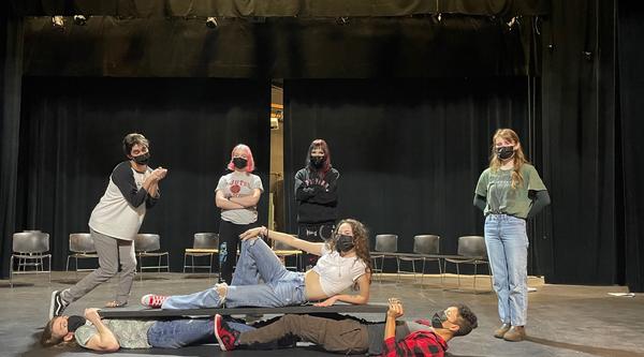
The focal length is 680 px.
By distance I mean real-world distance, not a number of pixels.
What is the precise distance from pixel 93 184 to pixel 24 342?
24.3 ft

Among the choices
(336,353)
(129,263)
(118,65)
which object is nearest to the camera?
(336,353)

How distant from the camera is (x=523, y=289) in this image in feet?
15.3

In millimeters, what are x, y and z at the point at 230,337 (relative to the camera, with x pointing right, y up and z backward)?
(-557, -964, -4113)

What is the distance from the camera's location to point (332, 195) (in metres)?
5.56

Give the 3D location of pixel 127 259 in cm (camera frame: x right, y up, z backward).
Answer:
(-144, -60, -502)

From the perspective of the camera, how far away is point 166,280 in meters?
9.68

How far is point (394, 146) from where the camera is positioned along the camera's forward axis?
11.5 metres

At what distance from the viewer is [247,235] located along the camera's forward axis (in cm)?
445

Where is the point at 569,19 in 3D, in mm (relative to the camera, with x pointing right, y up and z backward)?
(3397, 2181, -9305)

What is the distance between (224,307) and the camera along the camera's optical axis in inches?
165

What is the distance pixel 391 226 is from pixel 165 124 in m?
4.22

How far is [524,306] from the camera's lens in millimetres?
4676

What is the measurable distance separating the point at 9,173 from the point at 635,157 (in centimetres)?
837

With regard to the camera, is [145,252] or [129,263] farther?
[145,252]

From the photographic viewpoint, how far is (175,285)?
8820mm

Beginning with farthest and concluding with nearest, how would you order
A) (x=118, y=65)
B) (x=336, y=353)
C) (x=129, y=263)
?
(x=118, y=65) > (x=129, y=263) > (x=336, y=353)

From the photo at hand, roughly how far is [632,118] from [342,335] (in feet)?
19.1

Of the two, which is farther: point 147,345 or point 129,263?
point 129,263

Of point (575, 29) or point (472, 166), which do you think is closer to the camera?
point (575, 29)

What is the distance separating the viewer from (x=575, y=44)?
9.29 meters

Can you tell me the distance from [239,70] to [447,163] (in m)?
3.78

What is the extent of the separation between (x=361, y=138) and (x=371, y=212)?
1268 mm
